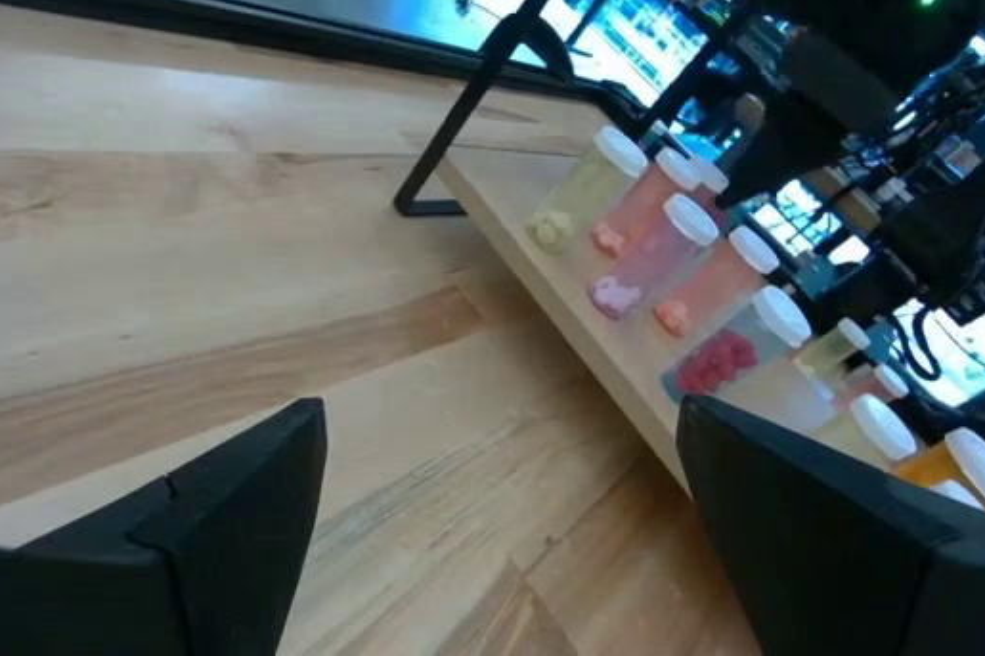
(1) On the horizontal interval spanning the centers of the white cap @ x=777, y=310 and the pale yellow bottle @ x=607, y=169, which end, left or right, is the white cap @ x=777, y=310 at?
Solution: right
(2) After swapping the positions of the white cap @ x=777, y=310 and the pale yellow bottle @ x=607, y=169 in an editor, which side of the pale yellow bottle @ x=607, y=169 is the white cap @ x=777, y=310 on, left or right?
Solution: left
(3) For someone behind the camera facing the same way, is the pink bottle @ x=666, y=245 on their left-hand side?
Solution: no
